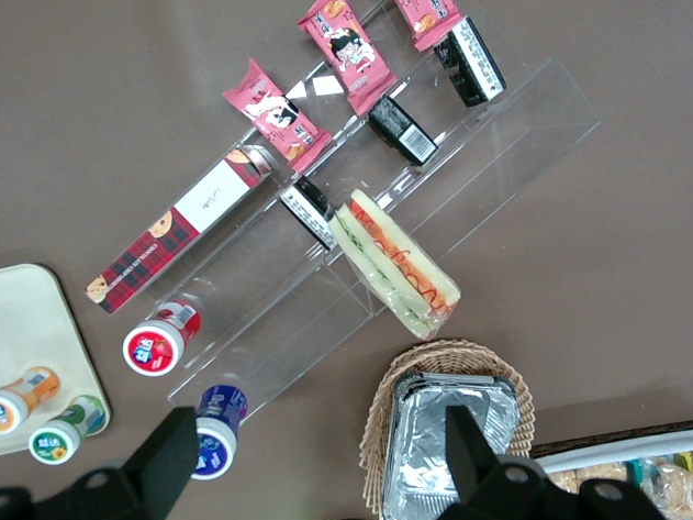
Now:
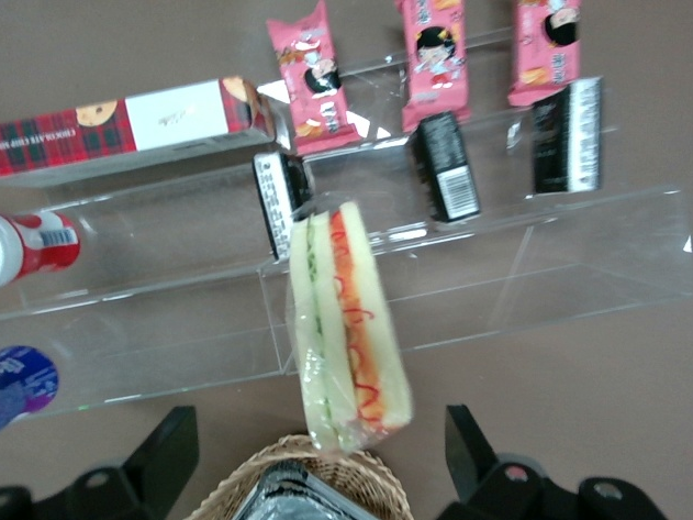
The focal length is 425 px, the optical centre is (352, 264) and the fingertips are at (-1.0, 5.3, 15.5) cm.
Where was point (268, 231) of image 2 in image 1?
[313, 235]
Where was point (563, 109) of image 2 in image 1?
[456, 48]
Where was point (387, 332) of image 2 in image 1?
[422, 255]
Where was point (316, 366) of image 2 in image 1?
[394, 296]
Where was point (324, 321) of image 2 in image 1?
[383, 270]
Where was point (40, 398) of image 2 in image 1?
[242, 409]
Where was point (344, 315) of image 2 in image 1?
[392, 260]
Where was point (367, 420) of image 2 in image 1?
[438, 308]
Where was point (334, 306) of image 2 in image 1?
[384, 258]
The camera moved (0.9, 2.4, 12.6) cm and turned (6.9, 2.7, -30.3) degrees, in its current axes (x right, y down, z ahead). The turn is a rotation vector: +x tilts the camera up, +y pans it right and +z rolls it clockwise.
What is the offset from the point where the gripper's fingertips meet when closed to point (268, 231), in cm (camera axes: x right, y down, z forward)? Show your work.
Match in image 1: (313, 235)
Lens distortion: small
Corrected for the turn = (313, 235) rotated by (-6.9, -2.7, 30.3) degrees = (301, 263)
Shift in x = 301 − 268 = 33 px
Pixels from centre = 301 − 352 = -51 px
Depth = (focal length × move right − pixels from centre × move ahead) ÷ shift = (425 × 0.9 − (-51) × 12.6) ÷ 33 = (382.5 − (-642.6)) ÷ 33 = 1025.1 ÷ 33 = 31.1 cm
Right of the camera = (x − centre x) × depth ÷ focal length = (268 − 352) × 31.1 ÷ 425 = -6.1 cm
Down from the camera = (y − centre y) × depth ÷ focal length = (231 − 264) × 31.1 ÷ 425 = -2.4 cm
Offset = (right, down, depth) − fingertips = (-6.1, -2.4, 31.1) − (-1.0, 5.3, 15.5) = (-5.1, -7.7, 15.6) cm
Would the fingertips close on that exact spot? no
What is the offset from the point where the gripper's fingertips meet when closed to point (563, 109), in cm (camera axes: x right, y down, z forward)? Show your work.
Match in image 1: (456, 48)
Lens distortion: small
Corrected for the turn = (456, 48) rotated by (-6.9, -2.7, 30.3) degrees = (508, 180)
Shift in y = 180 − 109 = 71 px
Pixels from centre = 180 − 264 = -84 px
Depth = (focal length × move down − pixels from centre × move ahead) ÷ shift = (425 × 2.4 − (-84) × 12.6) ÷ 71 = (1020 − (-1058.4)) ÷ 71 = 2078.4 ÷ 71 = 29.3 cm
Right of the camera ≈ 14.8 cm
Down from the camera ≈ -10.8 cm
Offset = (right, down, depth) − fingertips = (14.8, -10.8, 29.3) − (-1.0, 5.3, 15.5) = (15.8, -16.1, 13.8) cm
Would the fingertips close on that exact spot? no
